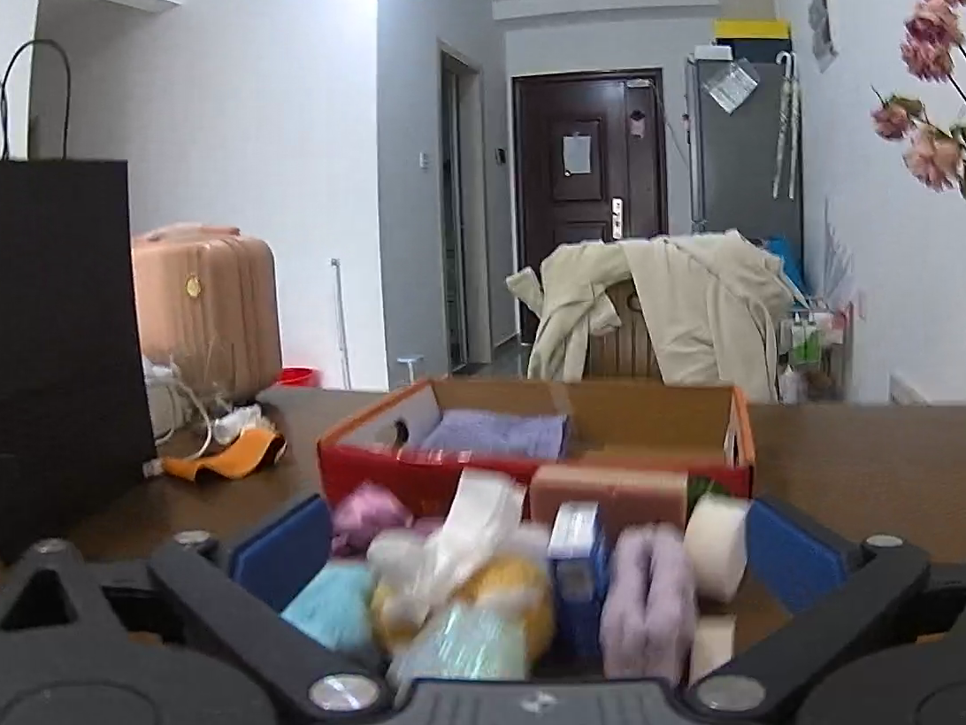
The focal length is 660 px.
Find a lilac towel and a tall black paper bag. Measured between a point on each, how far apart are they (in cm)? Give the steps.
Lilac towel: pixel (477, 431), depth ≈ 64.2 cm
Tall black paper bag: pixel (5, 263), depth ≈ 40.6 cm
Gap across the image ≈ 40.8 cm
Depth gap = 64.2 − 40.6 = 23.6 cm
Total distance = √(gap across the image² + depth gap²) = √(40.8² + 23.6²) = 47.1 cm
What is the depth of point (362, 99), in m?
2.92
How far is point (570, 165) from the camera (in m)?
4.93
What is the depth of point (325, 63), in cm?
292.2
